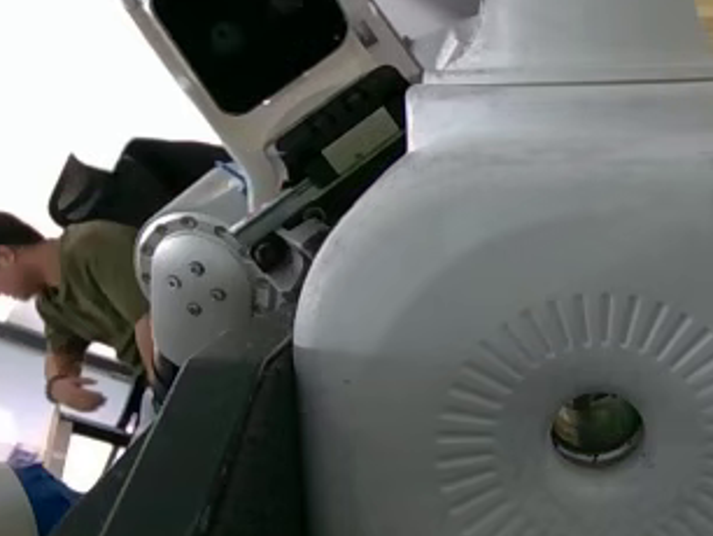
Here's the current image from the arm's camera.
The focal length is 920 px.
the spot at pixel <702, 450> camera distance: 8.0 centimetres
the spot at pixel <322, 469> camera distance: 8.7 centimetres
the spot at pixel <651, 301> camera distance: 7.9 centimetres
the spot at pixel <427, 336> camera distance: 8.2 centimetres
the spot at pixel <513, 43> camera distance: 8.6 centimetres
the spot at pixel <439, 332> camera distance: 8.2 centimetres
